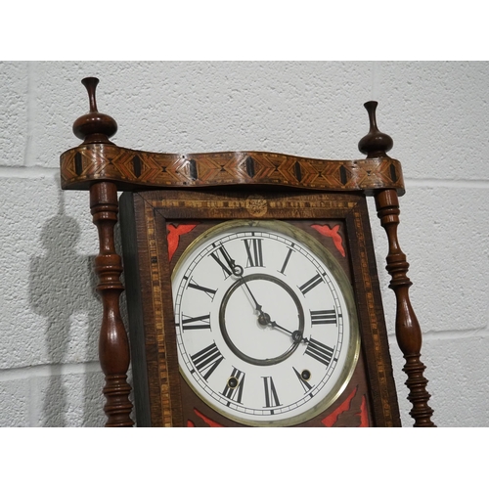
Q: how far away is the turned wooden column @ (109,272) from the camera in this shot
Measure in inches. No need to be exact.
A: Somewhere near 49 inches.
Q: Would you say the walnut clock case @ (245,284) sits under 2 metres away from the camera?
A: Yes
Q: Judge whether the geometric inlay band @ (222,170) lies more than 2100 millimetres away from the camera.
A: No
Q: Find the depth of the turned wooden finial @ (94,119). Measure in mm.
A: Close to 1266 millimetres.
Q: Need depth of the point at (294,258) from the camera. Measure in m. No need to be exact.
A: Estimated at 1.35 metres.
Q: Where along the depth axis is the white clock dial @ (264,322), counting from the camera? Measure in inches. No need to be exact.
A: Its depth is about 52 inches.
